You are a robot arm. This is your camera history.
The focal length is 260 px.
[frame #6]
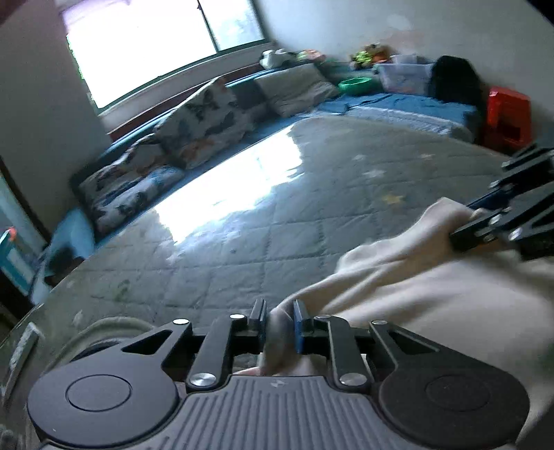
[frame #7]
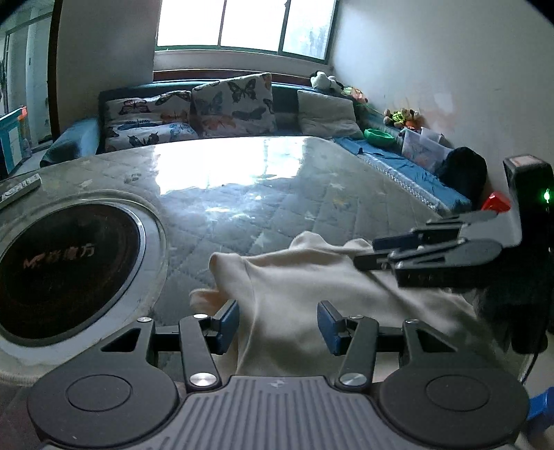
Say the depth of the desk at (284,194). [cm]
38.5 cm

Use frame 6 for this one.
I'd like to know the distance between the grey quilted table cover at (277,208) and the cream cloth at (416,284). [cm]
18.2 cm

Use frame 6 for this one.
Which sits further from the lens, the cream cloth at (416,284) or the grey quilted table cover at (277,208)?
the grey quilted table cover

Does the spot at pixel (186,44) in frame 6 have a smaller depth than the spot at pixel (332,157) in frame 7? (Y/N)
N

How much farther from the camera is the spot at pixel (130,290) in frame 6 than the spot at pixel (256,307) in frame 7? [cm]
8.4 cm

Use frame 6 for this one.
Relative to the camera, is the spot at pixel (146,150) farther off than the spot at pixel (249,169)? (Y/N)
Y

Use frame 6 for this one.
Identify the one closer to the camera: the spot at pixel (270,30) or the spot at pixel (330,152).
the spot at pixel (330,152)

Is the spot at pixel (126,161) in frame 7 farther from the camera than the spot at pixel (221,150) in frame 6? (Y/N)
N

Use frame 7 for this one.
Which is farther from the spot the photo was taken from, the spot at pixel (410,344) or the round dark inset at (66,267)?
the round dark inset at (66,267)

